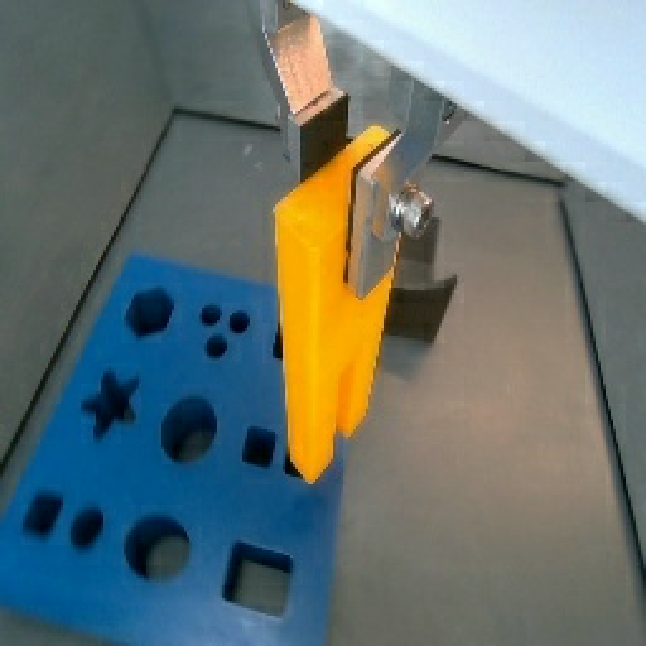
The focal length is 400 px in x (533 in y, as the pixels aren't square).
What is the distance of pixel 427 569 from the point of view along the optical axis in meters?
0.316

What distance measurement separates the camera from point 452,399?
383 millimetres

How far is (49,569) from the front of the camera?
259 millimetres

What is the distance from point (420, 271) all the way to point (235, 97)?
319mm

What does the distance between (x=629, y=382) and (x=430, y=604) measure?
0.244 meters

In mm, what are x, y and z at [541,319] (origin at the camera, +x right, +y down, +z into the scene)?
(248, -5, 431)

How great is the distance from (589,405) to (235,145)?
0.475m

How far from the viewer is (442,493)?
34.3 cm

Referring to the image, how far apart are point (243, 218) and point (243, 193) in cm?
3.4

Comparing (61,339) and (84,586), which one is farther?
(61,339)

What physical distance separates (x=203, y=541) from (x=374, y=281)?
20.7 centimetres

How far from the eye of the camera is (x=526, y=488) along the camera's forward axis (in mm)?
348

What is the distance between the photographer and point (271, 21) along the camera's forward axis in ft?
0.368

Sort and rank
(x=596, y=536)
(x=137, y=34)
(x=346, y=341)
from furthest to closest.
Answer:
(x=137, y=34), (x=596, y=536), (x=346, y=341)

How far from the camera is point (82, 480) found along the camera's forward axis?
28.5 centimetres

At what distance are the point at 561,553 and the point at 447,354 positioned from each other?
160 millimetres

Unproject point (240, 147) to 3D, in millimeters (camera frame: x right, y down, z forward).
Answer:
(-101, -182, 536)

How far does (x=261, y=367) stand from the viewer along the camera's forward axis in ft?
1.091

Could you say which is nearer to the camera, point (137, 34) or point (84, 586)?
point (84, 586)

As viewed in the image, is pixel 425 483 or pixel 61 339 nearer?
pixel 425 483

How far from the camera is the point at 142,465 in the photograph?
292 mm

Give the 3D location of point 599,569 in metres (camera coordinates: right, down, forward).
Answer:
(0.232, 0.149, 0.320)

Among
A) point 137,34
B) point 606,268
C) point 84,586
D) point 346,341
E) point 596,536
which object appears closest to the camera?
point 346,341
